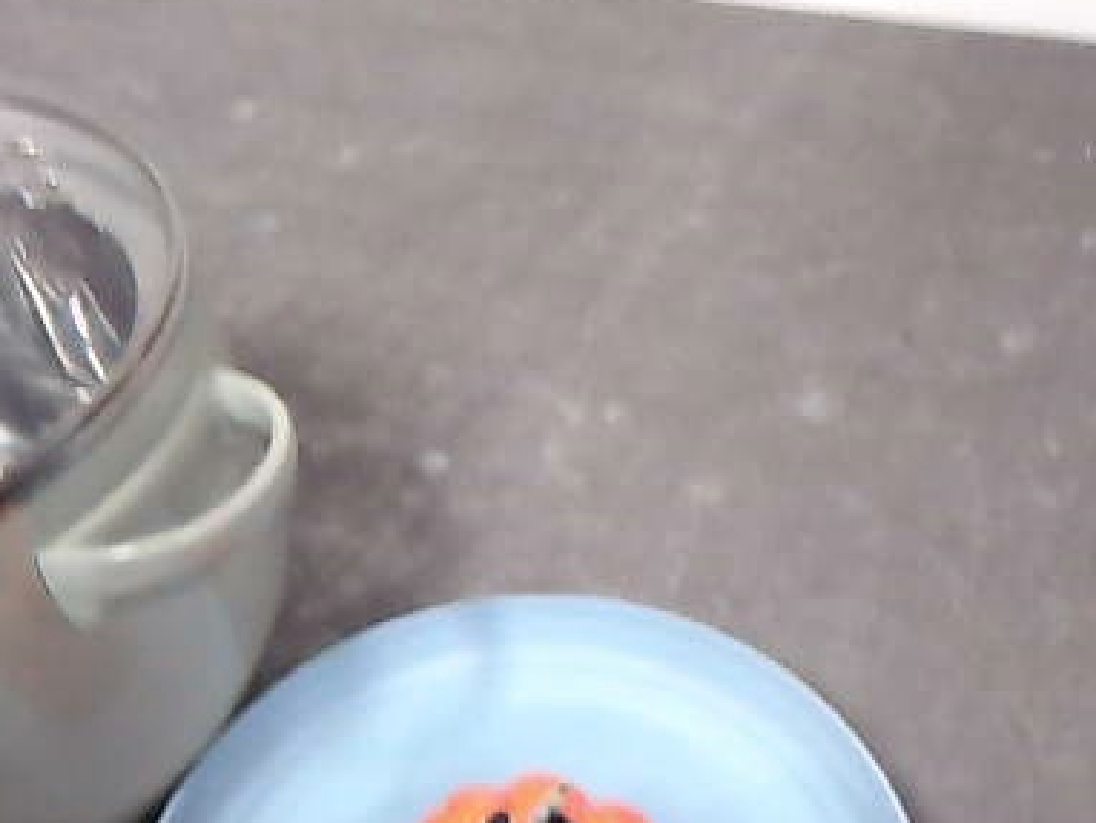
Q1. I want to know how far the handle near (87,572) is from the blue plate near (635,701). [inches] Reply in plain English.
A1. The handle near (87,572) and the blue plate near (635,701) sit about 6.6 in from each other.

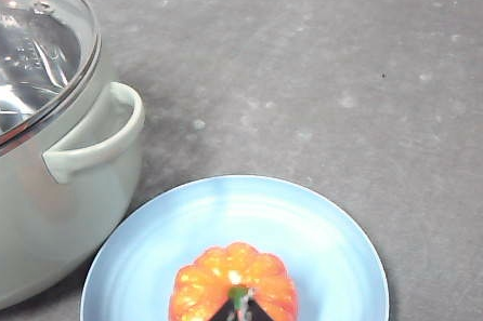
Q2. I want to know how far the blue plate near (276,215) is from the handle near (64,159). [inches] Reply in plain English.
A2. The blue plate near (276,215) and the handle near (64,159) sit about 6.6 in from each other.

